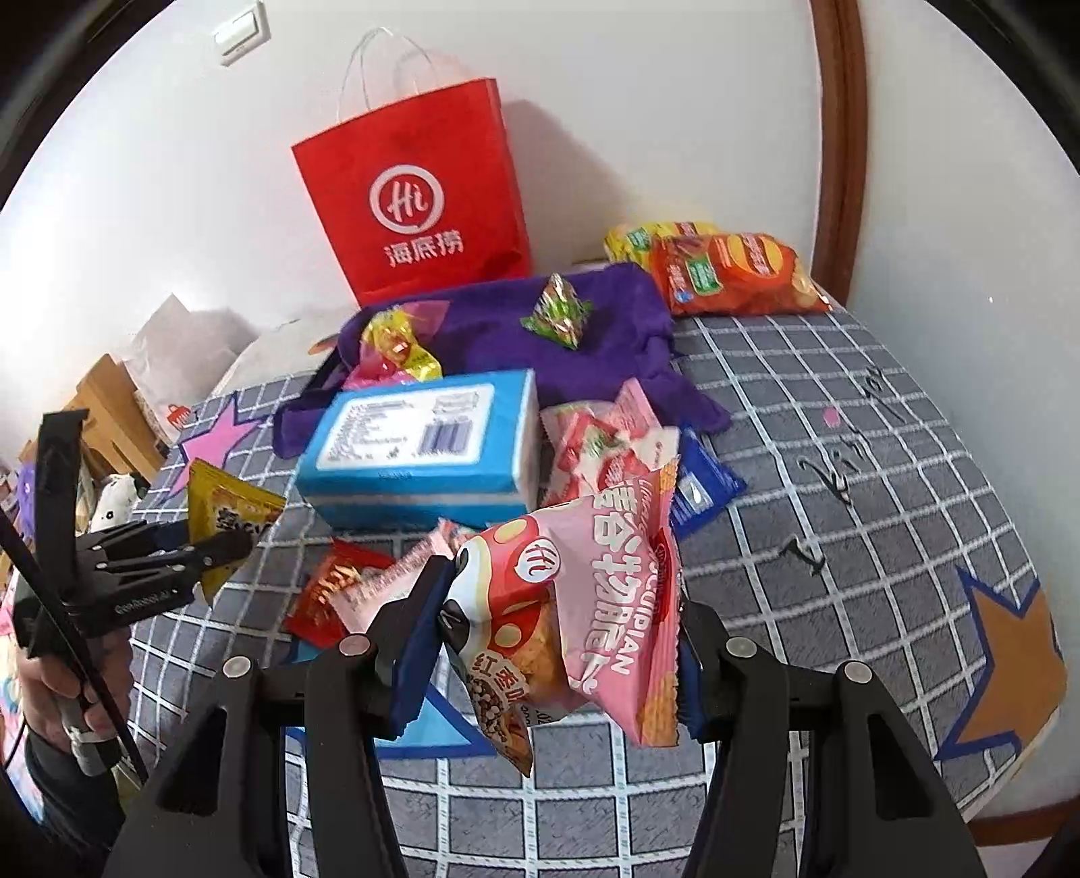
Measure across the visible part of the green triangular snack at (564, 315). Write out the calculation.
Physical size ≈ 4.8 cm
Endpoints: (539, 299), (584, 329)
Size in pixels = √((584 - 539)² + (329 - 299)²) = 54 px
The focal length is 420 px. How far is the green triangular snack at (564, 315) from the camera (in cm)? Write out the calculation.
Distance = focal length · physical size / size in pixels = 420 · 4.8 / 54 = 37.3 cm
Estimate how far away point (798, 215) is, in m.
0.475
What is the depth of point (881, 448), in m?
0.240
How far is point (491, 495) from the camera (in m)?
0.223
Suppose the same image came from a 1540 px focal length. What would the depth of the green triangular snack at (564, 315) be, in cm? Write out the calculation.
Distance = focal length · physical size / size in pixels = 1540 · 4.8 / 54 = 136.9 cm
